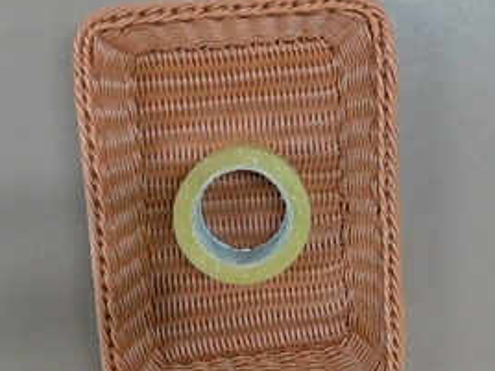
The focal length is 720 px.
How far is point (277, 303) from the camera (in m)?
0.64
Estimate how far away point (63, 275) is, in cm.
63.1
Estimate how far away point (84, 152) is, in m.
0.56
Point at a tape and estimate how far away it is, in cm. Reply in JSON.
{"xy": [250, 266], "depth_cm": 59.6}
